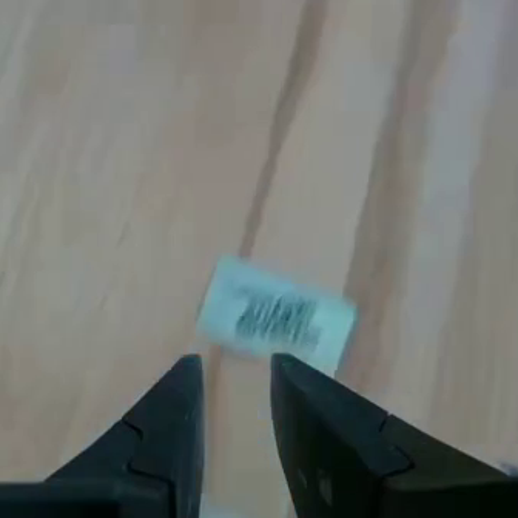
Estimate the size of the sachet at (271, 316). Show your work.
Actual span ≈ 6.1 cm
Edges: (205, 293), (346, 343)
Span in pixels = sqrt((346 - 205)^2 + (343 - 293)^2) = 150 px
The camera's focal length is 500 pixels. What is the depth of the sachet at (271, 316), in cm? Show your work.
Distance = focal length * actual span / span in pixels = 500 * 6.1 / 150 = 20.3 cm
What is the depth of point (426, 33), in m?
0.225
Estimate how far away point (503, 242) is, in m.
0.214
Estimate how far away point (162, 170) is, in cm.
20.7
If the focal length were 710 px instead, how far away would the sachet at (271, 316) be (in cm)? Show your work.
Distance = focal length * actual span / span in pixels = 710 * 6.1 / 150 = 28.9 cm
